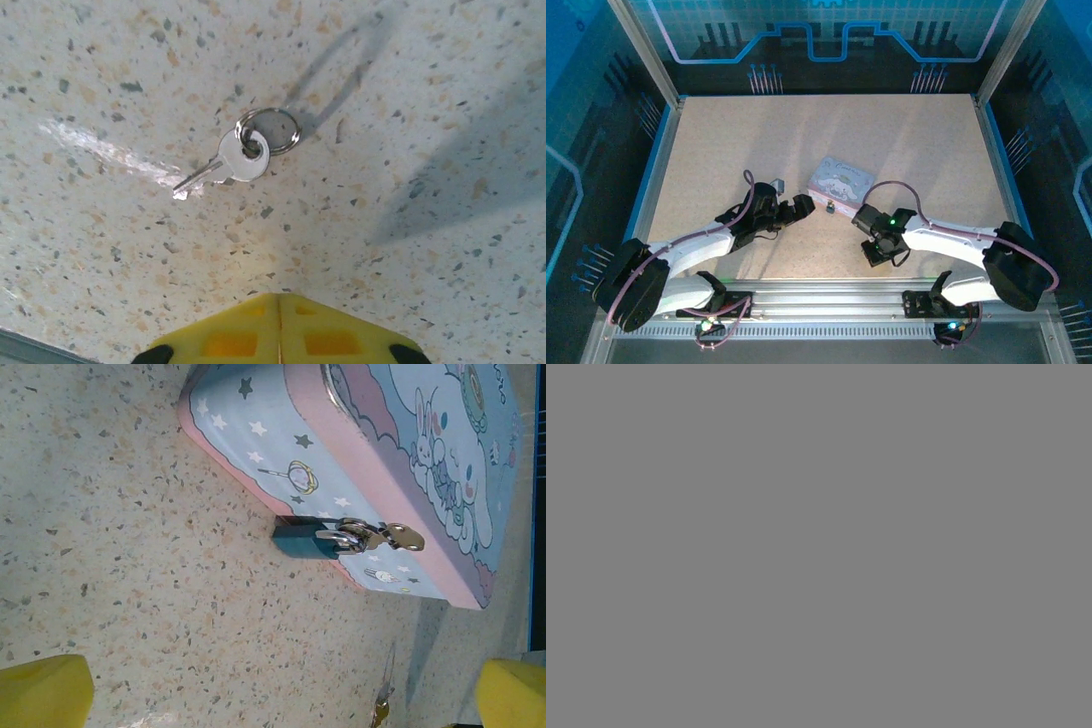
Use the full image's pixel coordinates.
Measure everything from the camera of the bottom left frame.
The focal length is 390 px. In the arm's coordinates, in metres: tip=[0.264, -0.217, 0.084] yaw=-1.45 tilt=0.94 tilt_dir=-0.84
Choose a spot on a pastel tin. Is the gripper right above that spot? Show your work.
Pastel tin: pixel (247, 415)
Going straight down, the gripper lands at: (133, 627)
Error right in the image ≈ 0.019 m
Error up in the image ≈ 0.074 m
Image right, in the arm's axes = (cos(yaw), sin(yaw)) = (cos(-1.45), sin(-1.45)) = (0.121, -0.993)
Image up, in the arm's axes = (-sin(yaw), cos(yaw)) = (0.993, 0.121)
Move = error right × image right + error up × image up = 0.019 × (0.121, -0.993) + 0.074 × (0.993, 0.121) = (0.076, -0.010) m
Goal = tip + move = (0.264, -0.217) + (0.076, -0.010) = (0.340, -0.227) m
Distance to move = √(0.076² + (-0.010)²) = 0.077 m
Lined up (within 0.02 m)? 0.077 ≥ 0.02, so no
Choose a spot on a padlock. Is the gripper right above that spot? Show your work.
Padlock: pixel (304, 539)
Going straight down, the gripper lands at: (133, 627)
Error right in the image ≈ 0.070 m
Error up in the image ≈ 0.033 m
Image right, in the arm's axes = (cos(yaw), sin(yaw)) = (cos(-1.45), sin(-1.45)) = (0.121, -0.993)
Image up, in the arm's axes = (-sin(yaw), cos(yaw)) = (0.993, 0.121)
Move = error right × image right + error up × image up = 0.070 × (0.121, -0.993) + 0.033 × (0.993, 0.121) = (0.041, -0.066) m
Goal = tip + move = (0.264, -0.217) + (0.041, -0.066) = (0.305, -0.283) m
Distance to move = √(0.041² + (-0.066)²) = 0.078 m
Lined up (within 0.02 m)? 0.078 ≥ 0.02, so no
